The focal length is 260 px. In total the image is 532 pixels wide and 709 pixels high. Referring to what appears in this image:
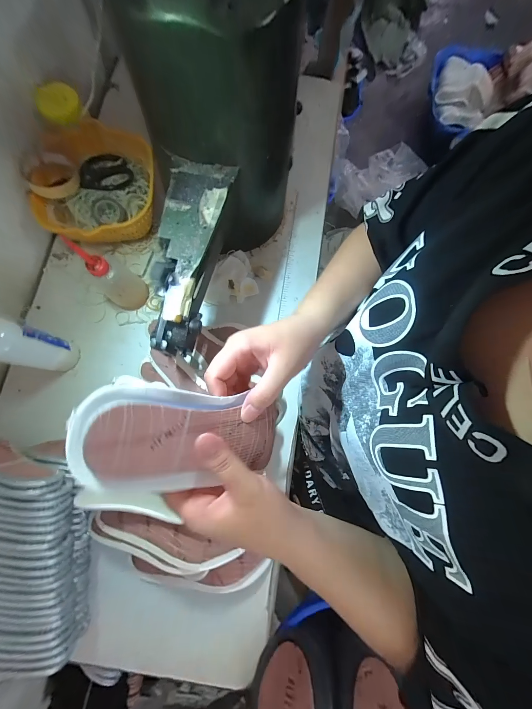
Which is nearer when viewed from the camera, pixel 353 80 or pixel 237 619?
pixel 237 619

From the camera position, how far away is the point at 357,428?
0.254 meters

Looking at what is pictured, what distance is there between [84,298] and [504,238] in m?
0.590

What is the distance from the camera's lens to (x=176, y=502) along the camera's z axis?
210 millimetres

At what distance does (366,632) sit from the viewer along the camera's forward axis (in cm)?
24.7

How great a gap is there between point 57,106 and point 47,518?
0.619 m

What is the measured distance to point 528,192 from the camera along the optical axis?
16.5cm

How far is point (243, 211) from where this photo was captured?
49.8cm

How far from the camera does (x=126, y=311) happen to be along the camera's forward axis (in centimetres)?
48.4

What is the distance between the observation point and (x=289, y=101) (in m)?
0.355

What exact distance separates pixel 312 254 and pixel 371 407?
1.281 ft

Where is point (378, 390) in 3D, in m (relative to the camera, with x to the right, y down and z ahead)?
(0.105, 0.033, 0.247)

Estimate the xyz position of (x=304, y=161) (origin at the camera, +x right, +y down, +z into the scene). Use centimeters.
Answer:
(9.5, -47.3, 65.2)

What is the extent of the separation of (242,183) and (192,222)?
0.187 metres

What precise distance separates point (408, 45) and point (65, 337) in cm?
215.4

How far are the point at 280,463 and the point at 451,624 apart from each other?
289 millimetres

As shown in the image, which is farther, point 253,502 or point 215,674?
point 215,674

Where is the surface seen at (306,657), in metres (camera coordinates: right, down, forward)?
(0.060, 0.445, 0.383)

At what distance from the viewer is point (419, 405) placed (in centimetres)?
20.6

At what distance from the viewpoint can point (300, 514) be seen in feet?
0.739

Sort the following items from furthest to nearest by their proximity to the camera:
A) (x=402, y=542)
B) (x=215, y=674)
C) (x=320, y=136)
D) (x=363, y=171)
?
(x=363, y=171) > (x=320, y=136) > (x=215, y=674) > (x=402, y=542)

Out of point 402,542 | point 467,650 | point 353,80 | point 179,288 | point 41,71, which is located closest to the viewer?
point 467,650

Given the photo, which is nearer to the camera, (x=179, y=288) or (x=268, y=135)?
(x=179, y=288)
